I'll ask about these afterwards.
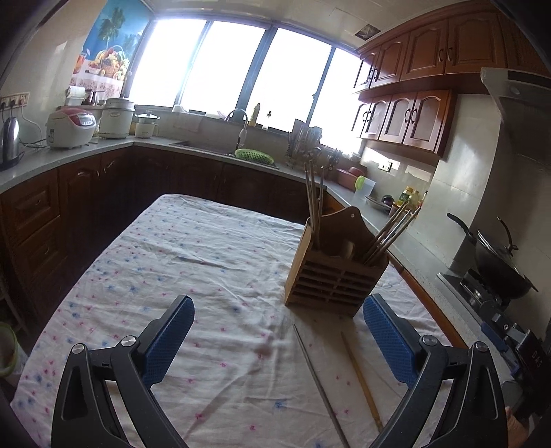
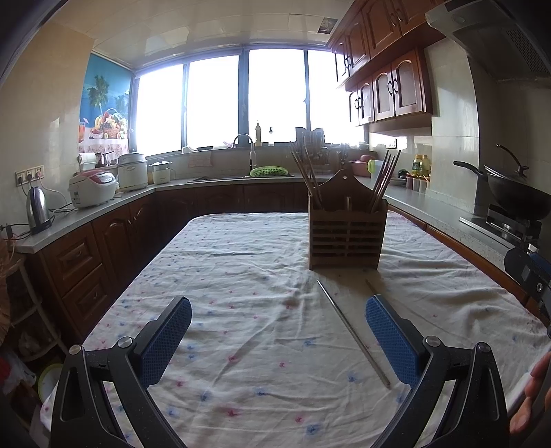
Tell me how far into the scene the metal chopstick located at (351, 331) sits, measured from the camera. 0.24 m
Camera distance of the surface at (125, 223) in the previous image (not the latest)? 1.30 m
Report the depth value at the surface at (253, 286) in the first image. 0.37 m
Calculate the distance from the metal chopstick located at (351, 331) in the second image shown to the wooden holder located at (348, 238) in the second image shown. 0.18 m
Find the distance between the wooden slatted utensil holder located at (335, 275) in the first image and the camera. 0.33 m
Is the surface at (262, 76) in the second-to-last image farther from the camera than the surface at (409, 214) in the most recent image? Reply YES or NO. YES
